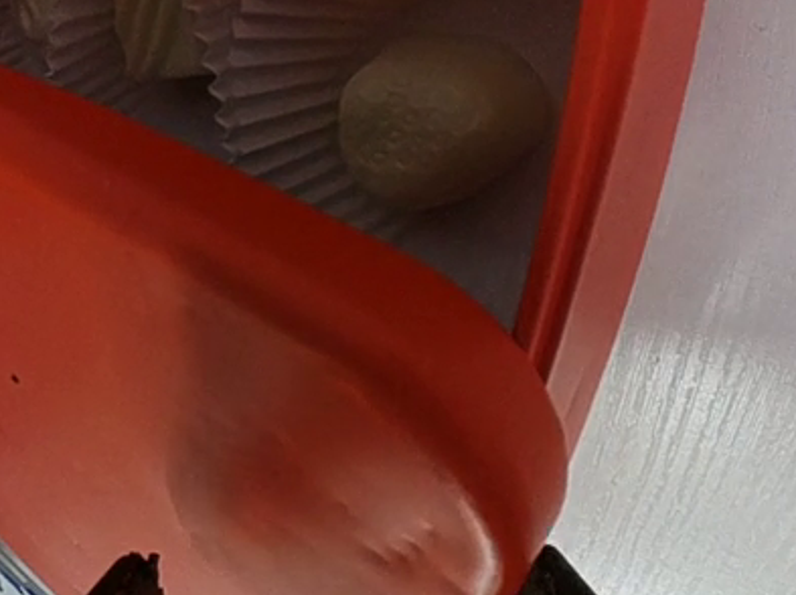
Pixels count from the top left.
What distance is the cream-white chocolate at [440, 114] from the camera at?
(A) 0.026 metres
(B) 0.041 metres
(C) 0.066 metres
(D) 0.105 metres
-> (D)
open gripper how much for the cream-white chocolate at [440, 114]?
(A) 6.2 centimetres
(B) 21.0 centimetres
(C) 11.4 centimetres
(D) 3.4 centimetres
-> (D)
